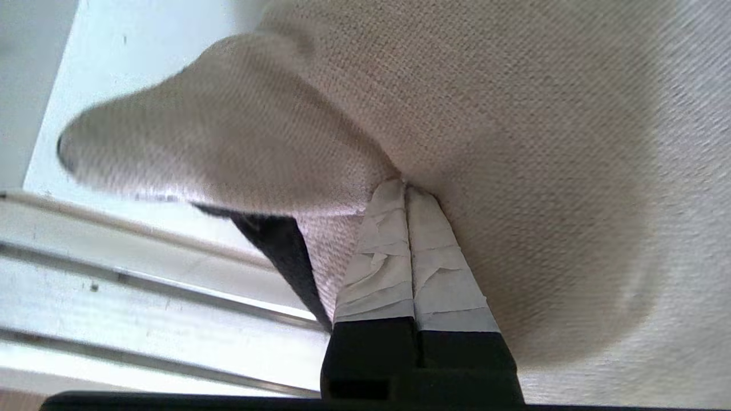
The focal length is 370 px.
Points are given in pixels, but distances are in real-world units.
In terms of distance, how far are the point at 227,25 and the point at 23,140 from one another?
3.78 inches

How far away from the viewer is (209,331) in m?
0.198

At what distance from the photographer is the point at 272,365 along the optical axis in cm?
20.7

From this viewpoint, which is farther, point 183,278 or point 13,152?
point 183,278

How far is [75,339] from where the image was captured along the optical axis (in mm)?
186

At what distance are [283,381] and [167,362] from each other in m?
0.063

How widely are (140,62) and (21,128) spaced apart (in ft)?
0.175

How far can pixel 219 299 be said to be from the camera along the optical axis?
198 mm

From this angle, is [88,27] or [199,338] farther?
[199,338]

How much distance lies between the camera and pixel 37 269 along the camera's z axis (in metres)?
0.177

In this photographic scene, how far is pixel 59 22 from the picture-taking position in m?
0.138

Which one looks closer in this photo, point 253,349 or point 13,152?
point 13,152

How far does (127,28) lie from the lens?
0.165 metres

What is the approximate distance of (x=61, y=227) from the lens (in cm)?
17.7

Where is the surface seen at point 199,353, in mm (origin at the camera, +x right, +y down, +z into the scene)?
(-90, 77, 199)

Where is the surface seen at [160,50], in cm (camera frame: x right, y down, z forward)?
(-9.4, -7.4, 16.9)

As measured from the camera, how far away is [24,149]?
0.147m

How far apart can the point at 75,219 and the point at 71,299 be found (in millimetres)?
41

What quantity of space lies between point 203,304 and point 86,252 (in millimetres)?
61

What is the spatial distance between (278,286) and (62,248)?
105 millimetres

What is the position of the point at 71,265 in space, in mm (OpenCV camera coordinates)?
(-145, 27, 181)
